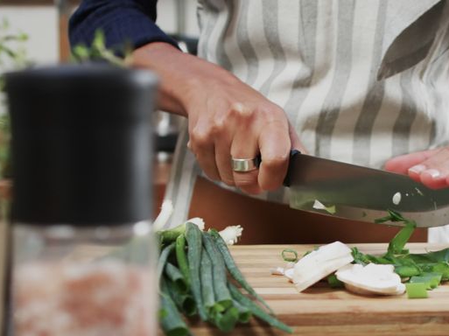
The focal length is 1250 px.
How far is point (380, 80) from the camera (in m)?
1.203
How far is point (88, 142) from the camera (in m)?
0.584
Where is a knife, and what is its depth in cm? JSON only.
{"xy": [372, 193], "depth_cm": 109.9}
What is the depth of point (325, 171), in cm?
108.0
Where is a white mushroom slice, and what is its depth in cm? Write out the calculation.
Position in the image: (371, 280)
Opposite edges: (334, 274), (405, 286)
Size in the image = √((405 - 334)² + (286 - 274)²) = 72 px
Actual size ≈ 5.4 cm
Distance = focal length × actual size / size in the image = 1250 × 5.4 / 72 = 93.8 cm
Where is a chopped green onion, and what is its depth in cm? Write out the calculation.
Position in the image: (197, 266)
Opposite edges: (190, 223), (203, 319)
Size in the image = √((203 - 190)² + (319 - 223)²) = 97 px
Actual size ≈ 7.2 cm
Distance = focal length × actual size / size in the image = 1250 × 7.2 / 97 = 92.8 cm
